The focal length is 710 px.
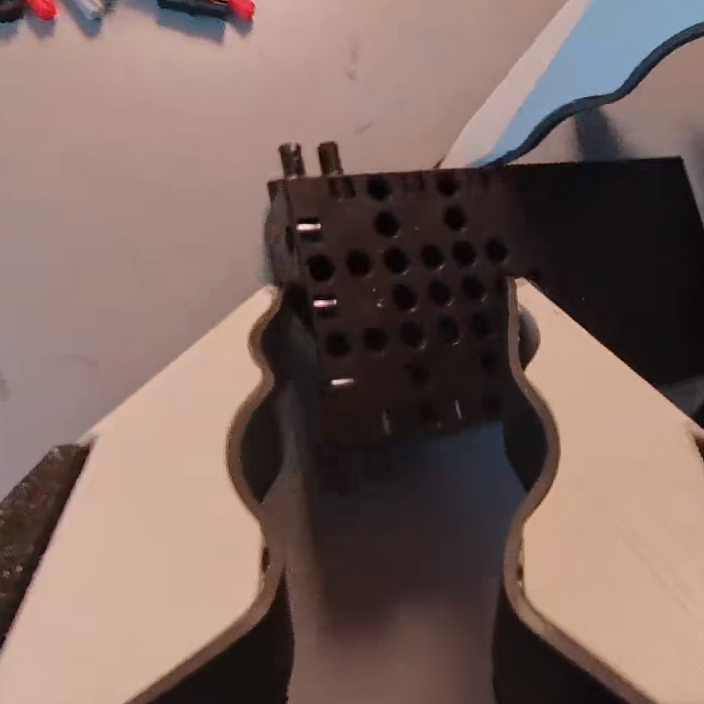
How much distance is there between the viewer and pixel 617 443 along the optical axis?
0.091 m

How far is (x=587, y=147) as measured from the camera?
0.660 feet

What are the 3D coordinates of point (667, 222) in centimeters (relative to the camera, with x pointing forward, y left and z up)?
(16.8, -7.8, 3.2)

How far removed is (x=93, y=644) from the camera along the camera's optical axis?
7.0 centimetres

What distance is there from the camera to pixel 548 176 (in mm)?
160

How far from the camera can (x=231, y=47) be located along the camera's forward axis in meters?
0.178

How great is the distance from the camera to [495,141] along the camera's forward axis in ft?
0.519

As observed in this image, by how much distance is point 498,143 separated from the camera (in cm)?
15.8

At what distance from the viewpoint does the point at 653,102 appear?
21.3 centimetres

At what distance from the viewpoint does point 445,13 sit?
7.83 inches

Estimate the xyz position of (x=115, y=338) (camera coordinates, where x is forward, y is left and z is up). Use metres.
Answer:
(0.154, 0.048, 0.003)
